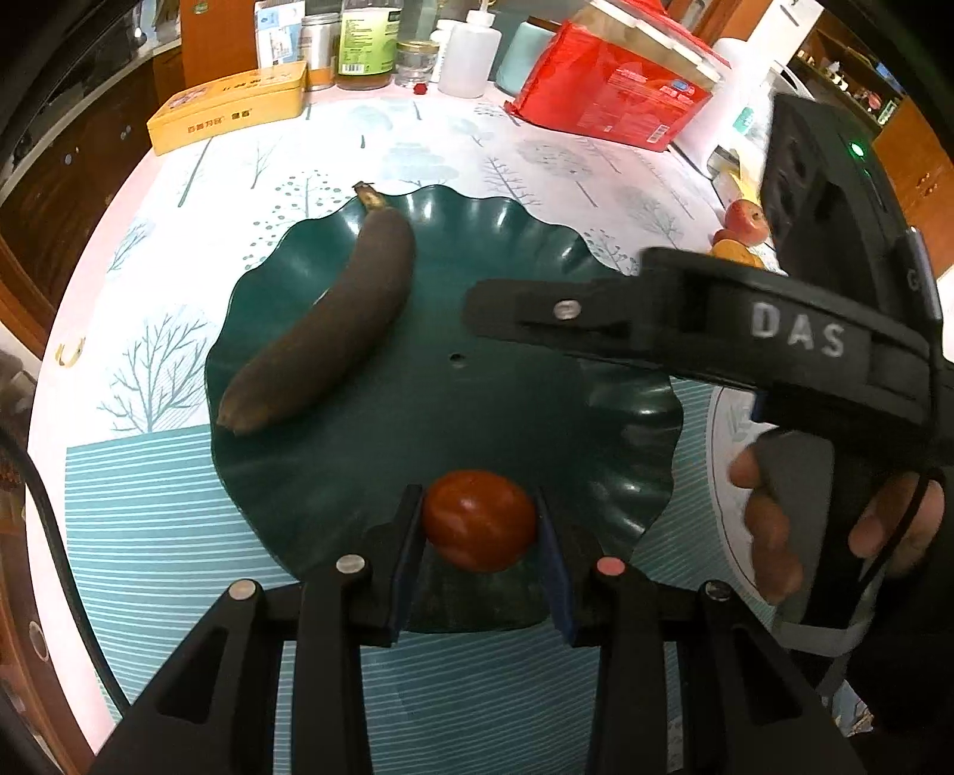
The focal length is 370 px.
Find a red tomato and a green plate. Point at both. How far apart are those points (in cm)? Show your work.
Red tomato: pixel (478, 517), depth ≈ 10.1 cm
Green plate: pixel (442, 399), depth ≈ 17.3 cm
Gap across the image ≈ 3.8 cm
Depth gap = 17.3 - 10.1 = 7.2 cm
Straight-line distance = √(gap across the image² + depth gap²) = √(3.8² + 7.2²) = 8.1 cm
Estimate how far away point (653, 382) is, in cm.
19.1
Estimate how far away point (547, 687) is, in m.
0.135
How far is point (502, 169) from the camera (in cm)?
27.7
